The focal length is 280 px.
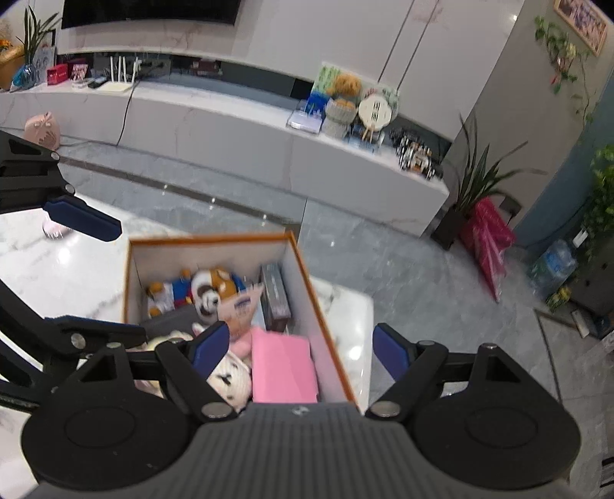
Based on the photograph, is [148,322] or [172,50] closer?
[148,322]

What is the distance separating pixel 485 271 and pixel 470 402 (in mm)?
1608

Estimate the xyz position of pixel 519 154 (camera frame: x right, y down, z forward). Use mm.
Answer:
(1237, -602, 1214)

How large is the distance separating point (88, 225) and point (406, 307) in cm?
110.6

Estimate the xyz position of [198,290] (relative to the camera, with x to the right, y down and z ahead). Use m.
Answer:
(-0.133, 0.039, 0.353)

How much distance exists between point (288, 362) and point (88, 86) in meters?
1.779

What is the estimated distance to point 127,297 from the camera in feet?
0.860

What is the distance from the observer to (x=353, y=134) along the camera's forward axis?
122.8cm

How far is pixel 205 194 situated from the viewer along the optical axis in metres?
1.183

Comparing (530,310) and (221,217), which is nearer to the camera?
(221,217)

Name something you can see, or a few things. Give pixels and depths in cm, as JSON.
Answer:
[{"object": "dark box", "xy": [276, 293], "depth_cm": 38.3}, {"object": "lotion tube", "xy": [243, 307], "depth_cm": 32.0}, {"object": "red panda plush", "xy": [212, 287], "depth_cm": 35.8}, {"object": "orange-rimmed white box", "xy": [301, 289], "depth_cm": 35.2}, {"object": "potted plant", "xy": [472, 188], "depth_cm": 123.5}, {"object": "long white marble counter", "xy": [269, 153], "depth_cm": 122.6}]

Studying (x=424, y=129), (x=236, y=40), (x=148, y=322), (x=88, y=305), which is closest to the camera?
(x=148, y=322)

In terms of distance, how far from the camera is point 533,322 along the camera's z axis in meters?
1.297

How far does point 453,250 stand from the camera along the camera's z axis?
4.835 ft

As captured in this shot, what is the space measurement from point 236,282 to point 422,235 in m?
1.309

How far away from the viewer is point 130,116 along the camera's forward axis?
1123mm

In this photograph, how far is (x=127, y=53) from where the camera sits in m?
1.074

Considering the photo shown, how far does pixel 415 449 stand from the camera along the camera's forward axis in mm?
41
